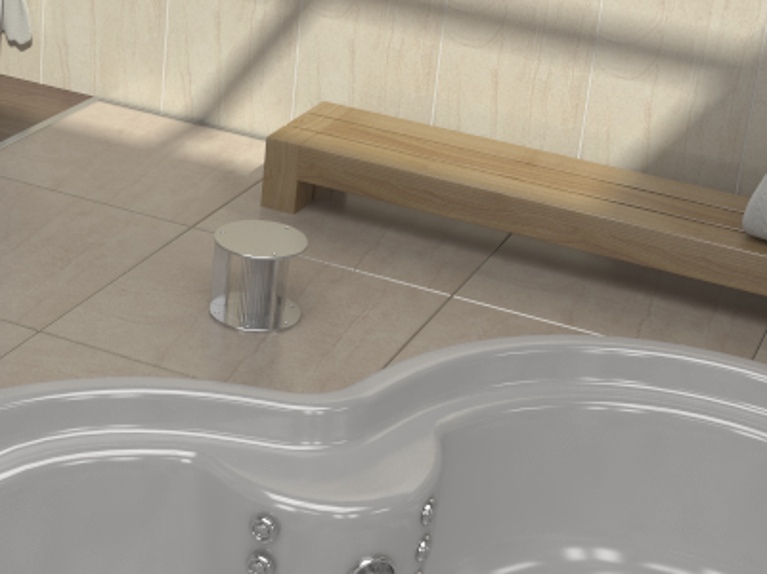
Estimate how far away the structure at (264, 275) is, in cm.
272.9
